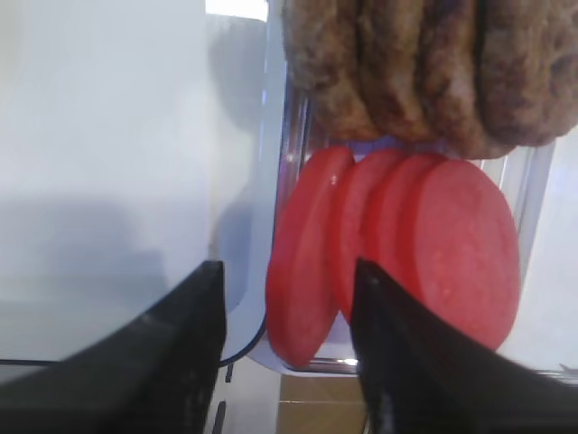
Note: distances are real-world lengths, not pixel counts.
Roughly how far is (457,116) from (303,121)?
5.1 centimetres

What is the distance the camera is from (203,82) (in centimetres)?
18.8

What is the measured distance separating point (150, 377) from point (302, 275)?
82mm

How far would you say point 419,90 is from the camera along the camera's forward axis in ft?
0.472

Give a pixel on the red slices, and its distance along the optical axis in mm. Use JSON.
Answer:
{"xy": [397, 248], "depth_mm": 159}

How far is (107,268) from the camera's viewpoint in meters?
0.198

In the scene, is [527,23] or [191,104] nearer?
[527,23]

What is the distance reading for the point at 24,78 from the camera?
0.181 meters

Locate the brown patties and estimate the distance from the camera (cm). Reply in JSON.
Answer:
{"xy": [412, 63], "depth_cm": 14.0}

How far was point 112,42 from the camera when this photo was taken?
18.2 centimetres

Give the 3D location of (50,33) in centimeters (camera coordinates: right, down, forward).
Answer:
(-9.7, -6.8, 17.9)

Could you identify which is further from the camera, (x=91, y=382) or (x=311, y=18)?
(x=311, y=18)

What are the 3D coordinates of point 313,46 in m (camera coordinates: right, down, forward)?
(0.006, -0.044, 0.123)

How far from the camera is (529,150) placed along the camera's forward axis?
0.209m

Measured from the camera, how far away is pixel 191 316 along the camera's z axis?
87 mm

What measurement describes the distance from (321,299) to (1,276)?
5.62 inches

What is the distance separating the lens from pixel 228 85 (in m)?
0.190

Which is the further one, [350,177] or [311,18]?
[350,177]

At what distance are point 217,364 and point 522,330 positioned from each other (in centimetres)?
18.4
